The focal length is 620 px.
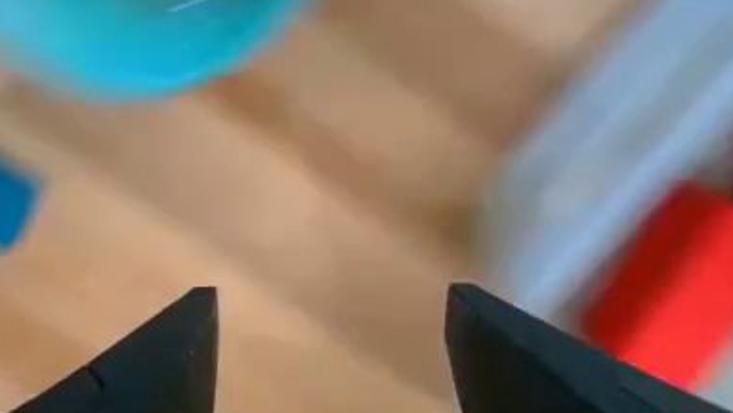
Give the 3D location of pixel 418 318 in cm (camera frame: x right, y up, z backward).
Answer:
(1.8, -4.1, -23.4)

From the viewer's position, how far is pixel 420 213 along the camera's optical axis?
222mm

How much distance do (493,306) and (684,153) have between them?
6.7 centimetres

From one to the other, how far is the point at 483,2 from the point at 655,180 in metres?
0.09

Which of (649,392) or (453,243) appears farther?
(453,243)

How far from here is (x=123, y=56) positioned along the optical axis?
0.399 feet

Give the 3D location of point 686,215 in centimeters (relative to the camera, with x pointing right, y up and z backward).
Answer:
(9.9, -0.3, -21.0)

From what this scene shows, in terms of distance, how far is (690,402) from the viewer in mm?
70

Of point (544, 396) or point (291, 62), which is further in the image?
point (291, 62)

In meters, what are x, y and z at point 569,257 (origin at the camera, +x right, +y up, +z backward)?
(0.044, -0.011, -0.144)

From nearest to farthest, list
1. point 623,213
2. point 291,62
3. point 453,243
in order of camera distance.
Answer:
point 623,213
point 291,62
point 453,243

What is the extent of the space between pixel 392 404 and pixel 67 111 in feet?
0.53

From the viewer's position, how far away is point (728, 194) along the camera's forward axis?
22.4cm

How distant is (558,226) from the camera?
6.24 inches

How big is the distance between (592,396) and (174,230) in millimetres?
171

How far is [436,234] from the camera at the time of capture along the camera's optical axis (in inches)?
8.84

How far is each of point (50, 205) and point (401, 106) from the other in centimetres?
12.7

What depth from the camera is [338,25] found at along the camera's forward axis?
7.87 inches

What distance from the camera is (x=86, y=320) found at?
220 millimetres

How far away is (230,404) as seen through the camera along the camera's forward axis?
0.778 feet

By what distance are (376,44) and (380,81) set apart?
0.01 m

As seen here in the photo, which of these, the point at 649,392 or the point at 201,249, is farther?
the point at 201,249

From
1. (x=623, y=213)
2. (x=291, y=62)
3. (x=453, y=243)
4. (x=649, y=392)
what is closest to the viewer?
(x=649, y=392)
